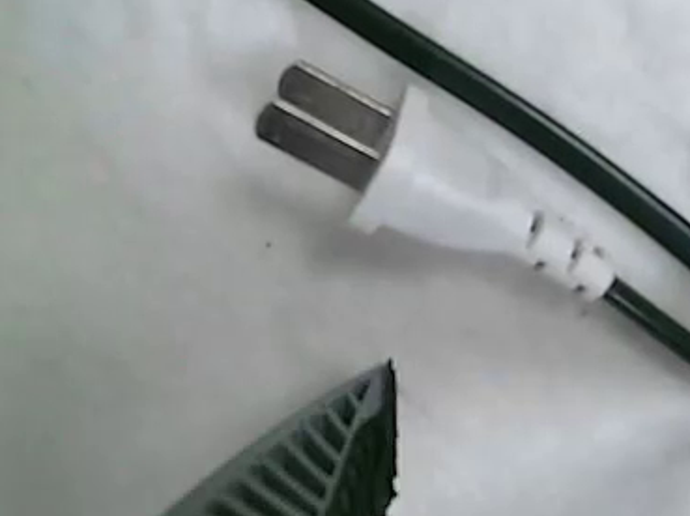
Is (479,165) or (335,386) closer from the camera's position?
(479,165)

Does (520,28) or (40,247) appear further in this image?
(40,247)

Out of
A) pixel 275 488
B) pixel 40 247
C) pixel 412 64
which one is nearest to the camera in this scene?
pixel 275 488

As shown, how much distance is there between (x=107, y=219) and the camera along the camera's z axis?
0.457 feet

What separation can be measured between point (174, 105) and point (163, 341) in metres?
0.04

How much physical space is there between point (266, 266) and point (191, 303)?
0.047 ft

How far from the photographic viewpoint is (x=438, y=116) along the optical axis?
11.7 cm

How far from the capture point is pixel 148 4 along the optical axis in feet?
0.42

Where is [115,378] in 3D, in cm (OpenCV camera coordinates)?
(-3.8, 2.0, 14.8)

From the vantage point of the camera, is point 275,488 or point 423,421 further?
point 423,421

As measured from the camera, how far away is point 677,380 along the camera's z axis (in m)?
0.13

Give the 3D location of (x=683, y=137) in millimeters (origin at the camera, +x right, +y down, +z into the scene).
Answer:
(48, -17, 115)

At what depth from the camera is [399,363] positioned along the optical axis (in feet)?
0.45

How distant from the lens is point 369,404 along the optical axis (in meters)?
0.11

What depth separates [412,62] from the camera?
0.12 m

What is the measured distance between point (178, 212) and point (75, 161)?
1.8 centimetres

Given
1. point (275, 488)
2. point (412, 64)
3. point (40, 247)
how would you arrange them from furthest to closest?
point (40, 247) > point (412, 64) > point (275, 488)

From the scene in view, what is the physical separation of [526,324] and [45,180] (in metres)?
0.08

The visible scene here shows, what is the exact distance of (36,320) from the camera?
14.8 cm

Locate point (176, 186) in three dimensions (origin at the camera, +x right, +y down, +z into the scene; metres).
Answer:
(-0.026, -0.011, 0.135)

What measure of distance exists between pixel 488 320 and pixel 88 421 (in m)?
0.07

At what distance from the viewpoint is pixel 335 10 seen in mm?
119

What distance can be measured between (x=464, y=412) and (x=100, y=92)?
7.5 centimetres
